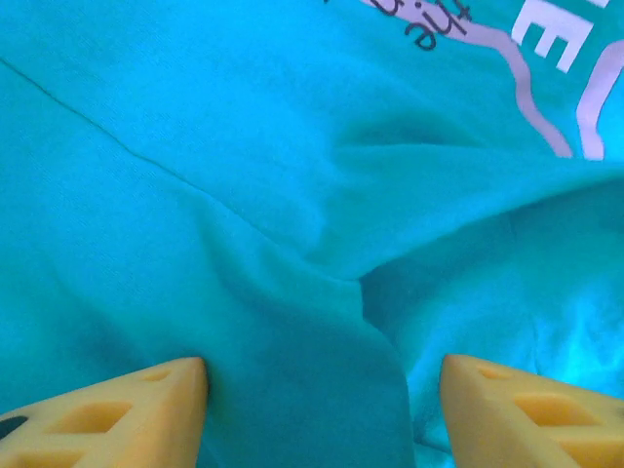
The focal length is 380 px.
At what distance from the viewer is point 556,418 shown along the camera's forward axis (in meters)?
0.071

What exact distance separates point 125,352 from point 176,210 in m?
0.041

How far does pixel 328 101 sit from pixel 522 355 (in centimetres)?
9.9

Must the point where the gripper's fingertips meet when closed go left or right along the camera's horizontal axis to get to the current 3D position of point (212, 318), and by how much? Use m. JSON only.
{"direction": "left", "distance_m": 0.029}

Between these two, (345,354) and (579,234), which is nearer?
(345,354)

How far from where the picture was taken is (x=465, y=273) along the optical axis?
0.387 ft

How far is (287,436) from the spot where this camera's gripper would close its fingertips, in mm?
18

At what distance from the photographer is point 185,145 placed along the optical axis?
0.374 ft

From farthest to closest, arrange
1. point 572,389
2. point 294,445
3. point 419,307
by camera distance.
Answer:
point 419,307
point 294,445
point 572,389

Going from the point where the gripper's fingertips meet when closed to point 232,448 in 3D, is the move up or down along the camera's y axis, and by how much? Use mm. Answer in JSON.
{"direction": "down", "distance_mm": 20}

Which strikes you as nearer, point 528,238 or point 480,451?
point 480,451

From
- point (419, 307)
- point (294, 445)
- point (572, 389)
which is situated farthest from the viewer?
point (419, 307)

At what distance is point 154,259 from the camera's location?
105mm

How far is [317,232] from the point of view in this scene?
11.0 cm

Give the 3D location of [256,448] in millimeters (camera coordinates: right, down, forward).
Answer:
(-15, 54, 96)

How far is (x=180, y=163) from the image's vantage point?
112mm

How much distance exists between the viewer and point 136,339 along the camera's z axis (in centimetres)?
10.2

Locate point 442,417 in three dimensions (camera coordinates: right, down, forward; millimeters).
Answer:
(37, 54, 112)

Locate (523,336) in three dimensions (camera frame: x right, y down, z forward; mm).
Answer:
(63, 31, 117)

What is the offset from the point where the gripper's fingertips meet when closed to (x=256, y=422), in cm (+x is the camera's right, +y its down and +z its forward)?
(-1.6, 1.3, 0.4)

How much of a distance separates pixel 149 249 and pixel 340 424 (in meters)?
0.069

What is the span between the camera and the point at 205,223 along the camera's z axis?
107 mm

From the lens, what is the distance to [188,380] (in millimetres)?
82

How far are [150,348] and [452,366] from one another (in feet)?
0.250

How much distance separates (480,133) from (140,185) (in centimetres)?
11.2

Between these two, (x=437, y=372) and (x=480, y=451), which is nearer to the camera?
(x=480, y=451)

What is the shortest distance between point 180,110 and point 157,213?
0.033m
